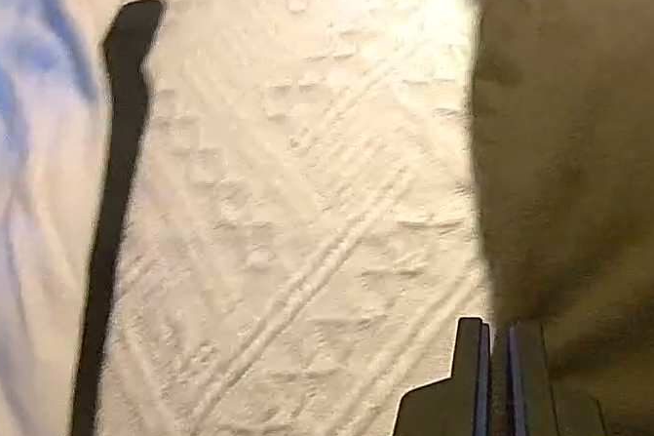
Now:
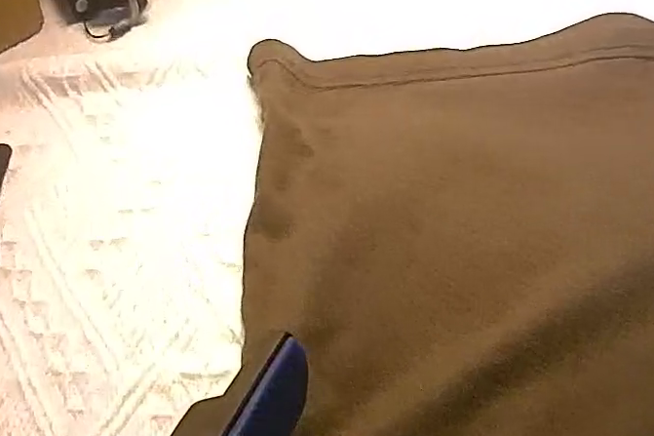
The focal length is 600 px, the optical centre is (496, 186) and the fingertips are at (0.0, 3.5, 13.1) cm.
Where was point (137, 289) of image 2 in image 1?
[336, 136]
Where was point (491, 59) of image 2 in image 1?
out of view
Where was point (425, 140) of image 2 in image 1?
[647, 6]
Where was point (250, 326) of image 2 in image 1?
[486, 173]
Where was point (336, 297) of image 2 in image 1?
[579, 147]
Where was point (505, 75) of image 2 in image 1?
out of view
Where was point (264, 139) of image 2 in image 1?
out of view
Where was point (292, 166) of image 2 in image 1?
[514, 19]
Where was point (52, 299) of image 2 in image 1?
[225, 148]
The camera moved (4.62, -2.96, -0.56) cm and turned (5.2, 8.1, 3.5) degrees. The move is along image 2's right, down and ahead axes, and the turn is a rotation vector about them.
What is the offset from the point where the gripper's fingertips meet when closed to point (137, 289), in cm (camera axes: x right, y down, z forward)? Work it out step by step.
Same point in image 1: (336, 136)
Lens distortion: too large to triangulate
Depth by eye: about 16.9 cm
Right of the camera: about -11.7 cm
Down from the camera: about 3.3 cm
From the fingertips = (right, down, depth) - fingertips = (-11.7, 3.3, 16.9) - (0.0, 3.5, 13.1) = (-11.7, -0.2, 3.8) cm
Would closing now pinch that exact spot? no
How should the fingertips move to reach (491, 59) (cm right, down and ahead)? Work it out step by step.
Same point in image 1: out of view, so can't triangulate
Depth by eye: about 25.5 cm
Right of the camera = (x - centre x) * depth / focal length = (491 - 496) * 25.5 / 600 = -0.2 cm
Down from the camera = (y - centre y) * depth / focal length = (59 - 186) * 25.5 / 600 = -5.4 cm
From the fingertips = (right, down, depth) - fingertips = (-0.2, -5.4, 25.5) - (0.0, 3.5, 13.1) = (-0.2, -8.9, 12.4) cm
Would closing now pinch that exact spot? no
